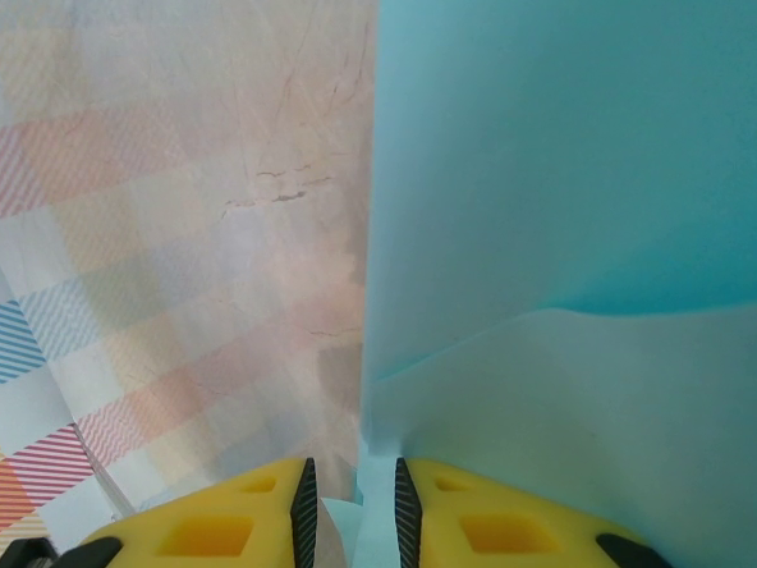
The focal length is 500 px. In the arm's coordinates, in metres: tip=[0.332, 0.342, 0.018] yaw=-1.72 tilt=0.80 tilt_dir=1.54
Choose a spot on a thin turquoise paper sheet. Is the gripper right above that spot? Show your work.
Thin turquoise paper sheet: pixel (568, 132)
Spot straight below the gripper: (389, 455)
Offset right in the picture ≈ 0.024 m
Offset up in the picture ≈ 0.065 m
Picture right, in the arm's axes = (cos(yaw), sin(yaw)) = (cos(-1.72), sin(-1.72)) = (-0.149, -0.989)
Picture up, in the arm's axes = (-sin(yaw), cos(yaw)) = (0.989, -0.149)
Move = offset right × picture right + offset up × picture up = 0.024 × (-0.149, -0.989) + 0.065 × (0.989, -0.149) = (0.061, -0.033) m
Goal = tip + move = (0.332, 0.342) + (0.061, -0.033) = (0.393, 0.309) m
Length of the move = √(0.061² + (-0.033)²) = 0.069 m
Lined up (within 0.02 m)? 0.069 ≥ 0.02, so no
